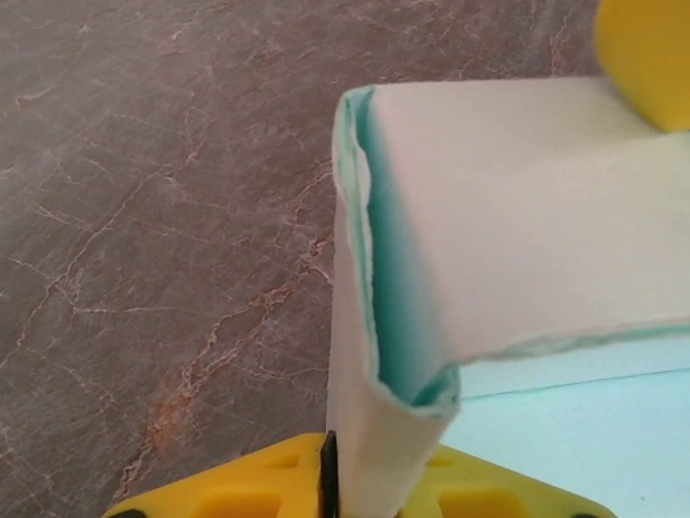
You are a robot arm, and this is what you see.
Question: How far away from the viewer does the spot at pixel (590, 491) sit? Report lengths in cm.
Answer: Approximately 13.3 centimeters.

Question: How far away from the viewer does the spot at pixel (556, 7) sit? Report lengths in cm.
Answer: Approximately 26.1 centimeters.

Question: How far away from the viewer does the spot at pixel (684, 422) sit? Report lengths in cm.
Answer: Approximately 14.4 centimeters.

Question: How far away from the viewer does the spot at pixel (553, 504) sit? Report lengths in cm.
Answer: Approximately 6.4 centimeters.

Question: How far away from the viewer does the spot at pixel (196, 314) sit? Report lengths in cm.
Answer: Approximately 15.4 centimeters.

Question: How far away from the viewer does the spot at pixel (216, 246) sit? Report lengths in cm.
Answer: Approximately 16.8 centimeters.

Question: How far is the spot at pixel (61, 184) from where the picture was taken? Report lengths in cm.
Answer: Approximately 17.7 centimeters.

